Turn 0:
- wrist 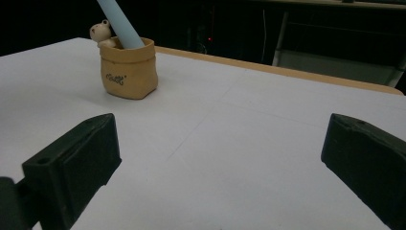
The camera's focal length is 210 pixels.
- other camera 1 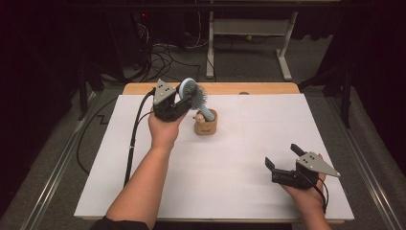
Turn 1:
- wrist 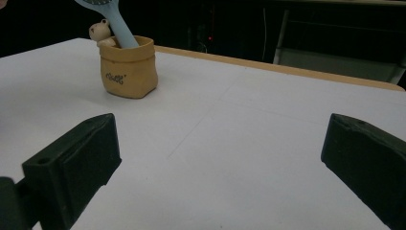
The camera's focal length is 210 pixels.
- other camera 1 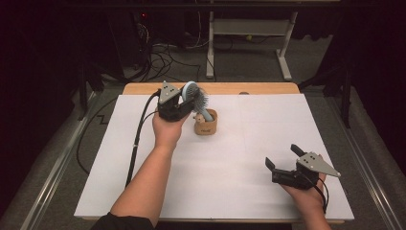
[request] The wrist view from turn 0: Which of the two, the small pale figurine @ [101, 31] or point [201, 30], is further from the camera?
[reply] point [201, 30]
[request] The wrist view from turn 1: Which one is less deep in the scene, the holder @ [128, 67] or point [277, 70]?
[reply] the holder @ [128, 67]
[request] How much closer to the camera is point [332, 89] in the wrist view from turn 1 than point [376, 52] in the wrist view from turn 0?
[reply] 97.9 cm
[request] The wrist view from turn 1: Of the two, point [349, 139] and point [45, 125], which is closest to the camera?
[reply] point [349, 139]
